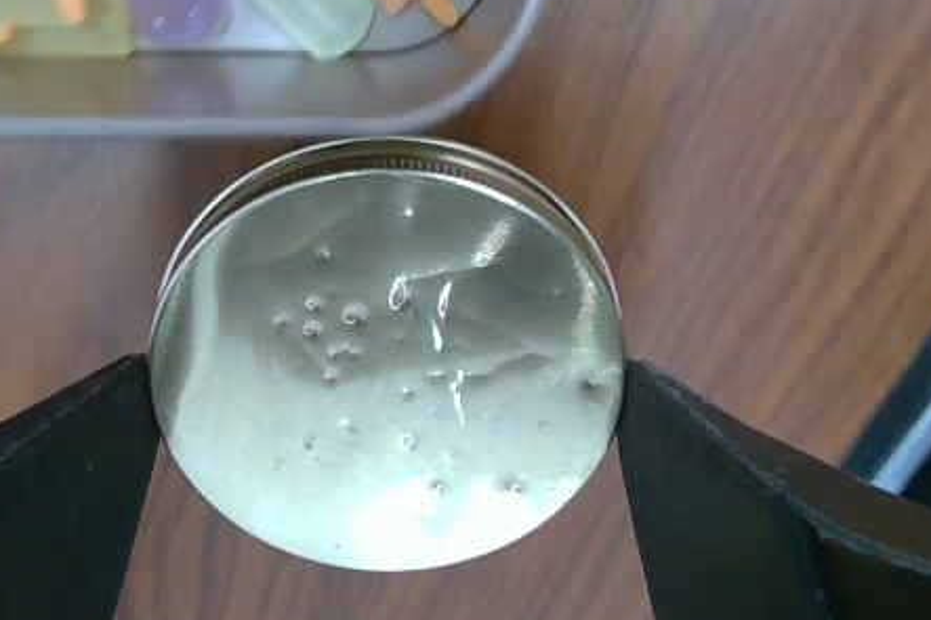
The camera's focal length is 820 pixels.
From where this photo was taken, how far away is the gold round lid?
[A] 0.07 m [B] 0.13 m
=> [B]
